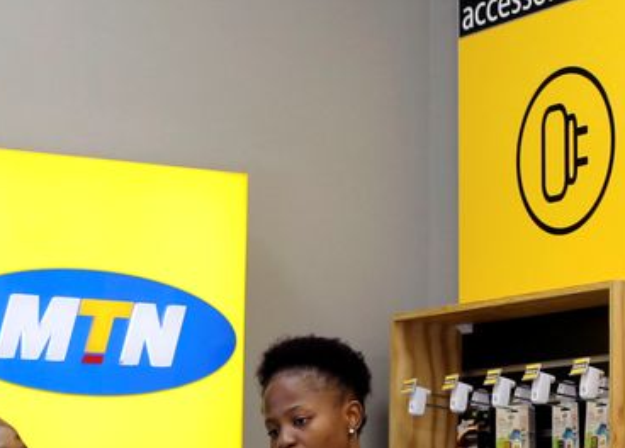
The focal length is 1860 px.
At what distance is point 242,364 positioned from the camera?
230 inches

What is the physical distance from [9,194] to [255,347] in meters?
1.07

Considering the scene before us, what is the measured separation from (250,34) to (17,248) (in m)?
1.24

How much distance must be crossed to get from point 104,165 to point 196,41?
0.69m

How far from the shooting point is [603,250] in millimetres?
5566

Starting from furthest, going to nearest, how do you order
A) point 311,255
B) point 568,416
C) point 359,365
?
point 311,255 → point 568,416 → point 359,365

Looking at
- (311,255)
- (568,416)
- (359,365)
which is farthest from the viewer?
(311,255)

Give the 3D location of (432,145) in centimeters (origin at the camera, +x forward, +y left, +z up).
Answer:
(662, -43, 28)

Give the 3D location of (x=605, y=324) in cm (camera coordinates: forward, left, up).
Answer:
(548, -87, -30)

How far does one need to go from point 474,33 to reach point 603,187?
0.94 metres

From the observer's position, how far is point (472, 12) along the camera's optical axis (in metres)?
6.31

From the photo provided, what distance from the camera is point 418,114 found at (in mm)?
6609

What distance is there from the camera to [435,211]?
21.5ft

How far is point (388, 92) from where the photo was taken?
21.5 ft

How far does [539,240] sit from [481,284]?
13.3 inches

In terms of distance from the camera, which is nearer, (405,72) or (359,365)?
(359,365)

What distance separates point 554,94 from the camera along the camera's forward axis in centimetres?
585

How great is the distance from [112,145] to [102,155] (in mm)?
49

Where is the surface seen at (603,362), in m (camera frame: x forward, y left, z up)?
(5.31, -0.84, -0.40)

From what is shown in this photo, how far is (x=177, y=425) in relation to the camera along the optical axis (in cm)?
573

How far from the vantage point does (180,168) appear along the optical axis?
19.1 ft

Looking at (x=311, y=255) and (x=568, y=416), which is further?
(x=311, y=255)
